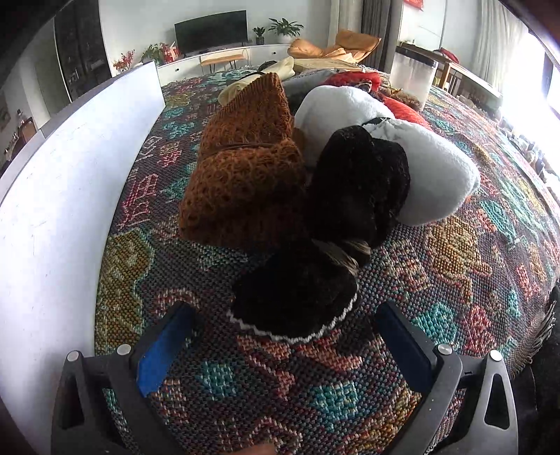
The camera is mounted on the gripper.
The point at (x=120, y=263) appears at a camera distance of 12.4cm.
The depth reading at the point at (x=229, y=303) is 11.2cm.
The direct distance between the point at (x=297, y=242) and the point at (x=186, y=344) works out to 8.1cm.
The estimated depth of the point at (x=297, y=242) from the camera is 8.9cm.
